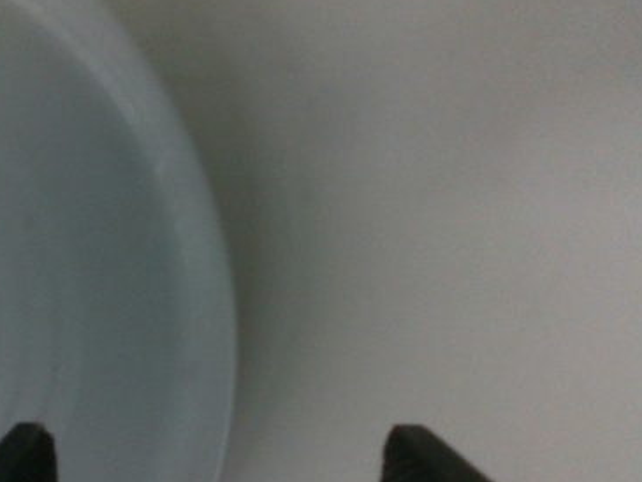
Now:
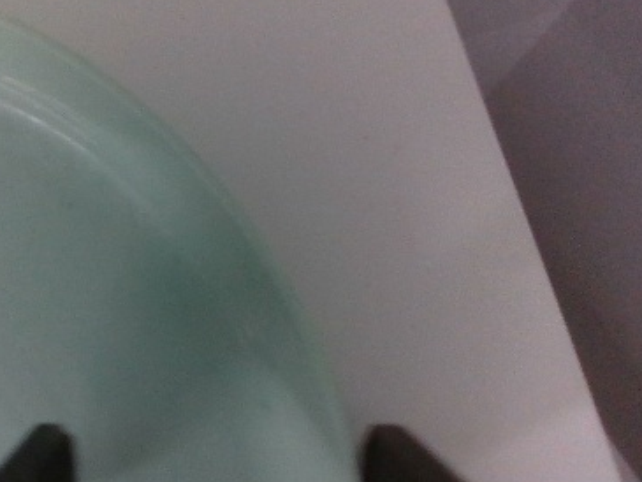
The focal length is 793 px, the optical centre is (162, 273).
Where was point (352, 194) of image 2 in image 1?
out of view
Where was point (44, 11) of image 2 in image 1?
out of view
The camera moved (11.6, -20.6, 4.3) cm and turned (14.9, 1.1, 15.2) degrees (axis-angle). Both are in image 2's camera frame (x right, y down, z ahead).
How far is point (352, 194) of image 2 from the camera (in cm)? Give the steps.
Same point in image 1: out of view, so can't triangulate
Estimated depth ~ 13.3 cm
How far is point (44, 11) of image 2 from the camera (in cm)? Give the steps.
Same point in image 1: out of view, so can't triangulate
Estimated depth ~ 14.1 cm
